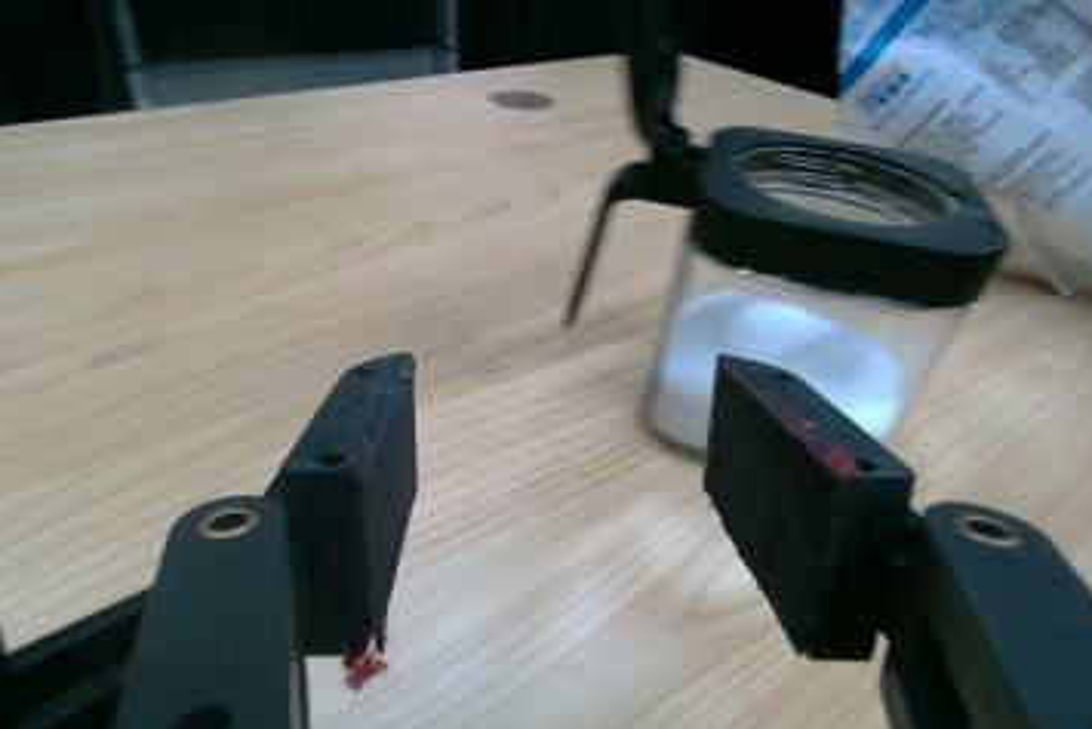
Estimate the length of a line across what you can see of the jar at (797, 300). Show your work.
Physical size: about 6.8 cm
Endpoints: (679, 271), (947, 338)
Size in the image = sqrt((947 - 679)^2 + (338 - 271)^2) = 276 px
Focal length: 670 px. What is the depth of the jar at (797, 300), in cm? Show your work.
Depth = focal length * physical size / size in the image = 670 * 6.8 / 276 = 16.5 cm
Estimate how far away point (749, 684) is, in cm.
15.1
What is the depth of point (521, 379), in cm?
23.5
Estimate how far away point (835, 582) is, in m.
0.071
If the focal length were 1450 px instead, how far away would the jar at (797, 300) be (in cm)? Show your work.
Depth = focal length * physical size / size in the image = 1450 * 6.8 / 276 = 35.7 cm
